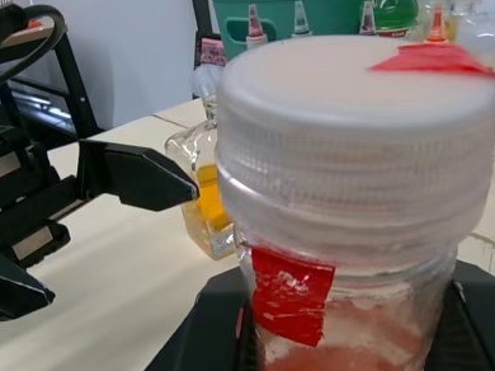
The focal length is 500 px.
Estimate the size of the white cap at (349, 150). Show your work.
Physical size ≈ 3.5 cm
Endpoints: (219, 145), (491, 156)
Size in the image = √((491 − 219)² + (156 − 145)²) = 272 px
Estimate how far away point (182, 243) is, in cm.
40.3
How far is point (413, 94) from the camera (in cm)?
6.1
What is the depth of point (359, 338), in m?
0.07
